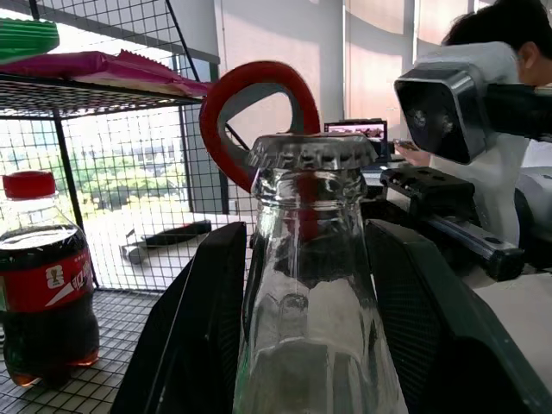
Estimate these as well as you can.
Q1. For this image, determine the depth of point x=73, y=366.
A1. 10.1in

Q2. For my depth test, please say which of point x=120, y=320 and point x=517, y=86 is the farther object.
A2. point x=120, y=320

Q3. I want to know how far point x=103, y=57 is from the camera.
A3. 6.3in

